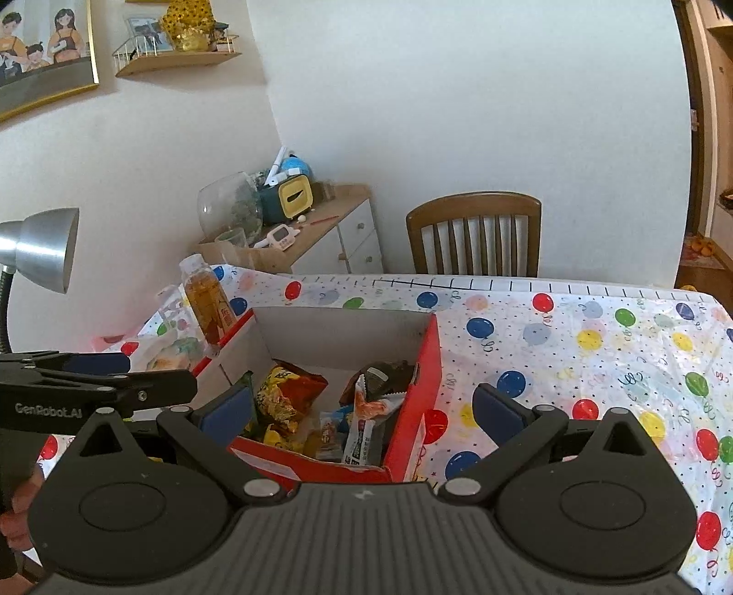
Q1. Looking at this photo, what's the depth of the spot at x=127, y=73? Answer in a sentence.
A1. Seen from the camera, the spot at x=127, y=73 lies at a depth of 60.8 centimeters.

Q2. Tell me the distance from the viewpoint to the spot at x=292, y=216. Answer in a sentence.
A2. Along the camera's viewing axis, the spot at x=292, y=216 is 111.1 centimeters out.

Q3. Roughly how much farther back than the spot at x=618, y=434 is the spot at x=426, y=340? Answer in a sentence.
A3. The depth of the spot at x=426, y=340 exceeds that of the spot at x=618, y=434 by 29.3 centimeters.

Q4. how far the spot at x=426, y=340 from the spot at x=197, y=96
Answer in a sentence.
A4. In the real scene, the spot at x=426, y=340 and the spot at x=197, y=96 are separated by 106.8 centimeters, point to point.

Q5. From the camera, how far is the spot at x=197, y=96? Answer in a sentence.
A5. Measured from the camera, the spot at x=197, y=96 is 86.9 centimeters away.

